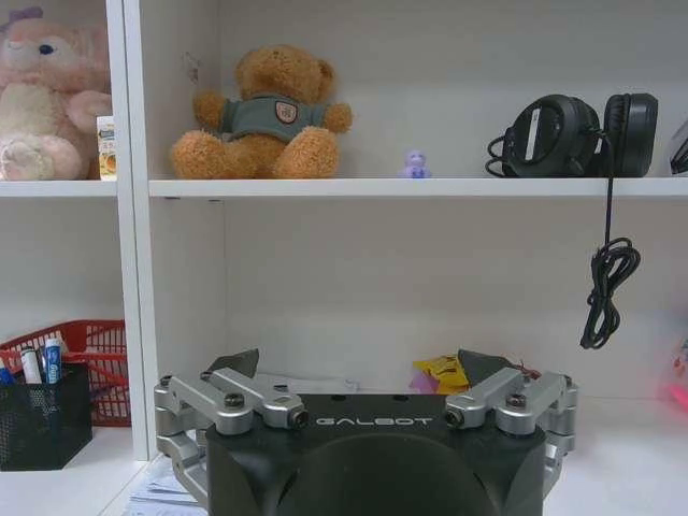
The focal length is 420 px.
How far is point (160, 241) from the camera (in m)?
0.513
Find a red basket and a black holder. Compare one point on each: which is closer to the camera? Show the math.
Red basket: pixel (97, 343), depth ≈ 75.4 cm
Black holder: pixel (44, 418), depth ≈ 49.9 cm
Compare the depths: 49.9 < 75.4
Answer: black holder
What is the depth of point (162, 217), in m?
0.518
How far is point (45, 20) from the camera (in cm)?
61.4
